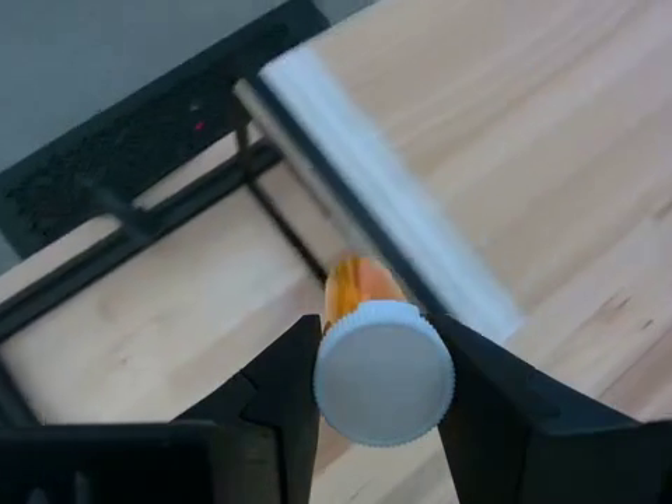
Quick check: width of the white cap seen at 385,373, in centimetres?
approx. 3 centimetres
